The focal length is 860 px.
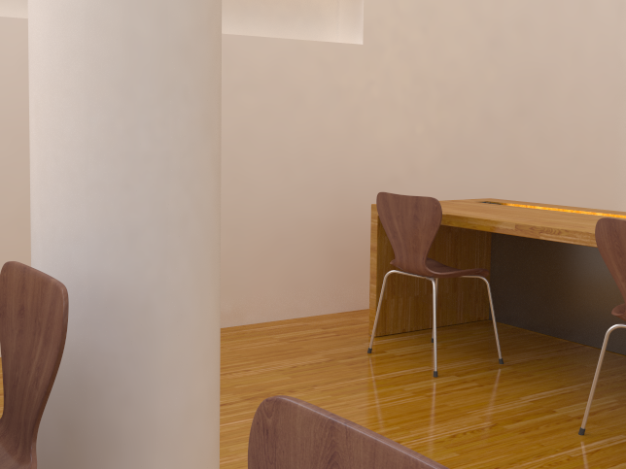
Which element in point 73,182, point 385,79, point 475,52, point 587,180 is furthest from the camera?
point 587,180

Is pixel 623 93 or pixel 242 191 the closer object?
pixel 242 191

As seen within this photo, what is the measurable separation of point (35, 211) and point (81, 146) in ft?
0.68

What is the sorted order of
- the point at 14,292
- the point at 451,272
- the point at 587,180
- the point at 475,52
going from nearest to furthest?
the point at 14,292
the point at 451,272
the point at 475,52
the point at 587,180

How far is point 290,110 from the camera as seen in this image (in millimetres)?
4185

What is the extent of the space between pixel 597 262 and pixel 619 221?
1.28 meters

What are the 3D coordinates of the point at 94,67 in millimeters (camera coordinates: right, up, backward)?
(-442, 339, -1721)

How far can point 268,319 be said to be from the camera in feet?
13.9

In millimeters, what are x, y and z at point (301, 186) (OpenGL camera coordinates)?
(-56, 237, -4270)

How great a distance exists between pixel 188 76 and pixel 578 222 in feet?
6.38

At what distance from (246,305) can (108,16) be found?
258 cm

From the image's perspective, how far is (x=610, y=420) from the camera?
290cm

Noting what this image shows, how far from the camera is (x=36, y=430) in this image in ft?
4.77

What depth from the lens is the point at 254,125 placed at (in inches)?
161

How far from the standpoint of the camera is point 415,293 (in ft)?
13.4

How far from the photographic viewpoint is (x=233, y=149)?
403 cm

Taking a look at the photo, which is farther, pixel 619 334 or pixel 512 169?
pixel 512 169

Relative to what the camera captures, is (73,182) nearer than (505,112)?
Yes

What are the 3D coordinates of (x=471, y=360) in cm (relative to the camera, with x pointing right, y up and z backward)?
(65, -52, -361)

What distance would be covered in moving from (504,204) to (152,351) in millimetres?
2621

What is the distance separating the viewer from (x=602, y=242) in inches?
105

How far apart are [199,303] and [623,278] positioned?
4.56 feet

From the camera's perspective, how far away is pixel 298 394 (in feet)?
10.2
